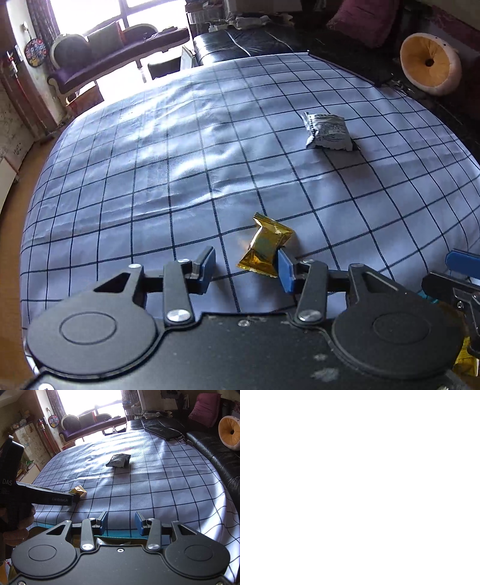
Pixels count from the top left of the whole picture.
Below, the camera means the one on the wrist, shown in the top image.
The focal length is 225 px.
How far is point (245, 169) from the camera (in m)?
0.219
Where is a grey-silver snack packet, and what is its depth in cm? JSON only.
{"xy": [327, 131], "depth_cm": 21.1}
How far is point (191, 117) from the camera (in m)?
0.275
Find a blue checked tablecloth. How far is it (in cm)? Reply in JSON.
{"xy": [168, 168], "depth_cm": 22.9}
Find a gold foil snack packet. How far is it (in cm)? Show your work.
Position in the image: (265, 245)
Endpoints: (257, 273), (275, 220)
Apparent span = sqrt((275 - 257)**2 + (273 - 220)**2) = 56 px
Physical span ~ 3.7 cm
Depth = focal length * physical span / apparent span = 225 * 3.7 / 56 = 14.9 cm
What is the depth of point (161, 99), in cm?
31.0
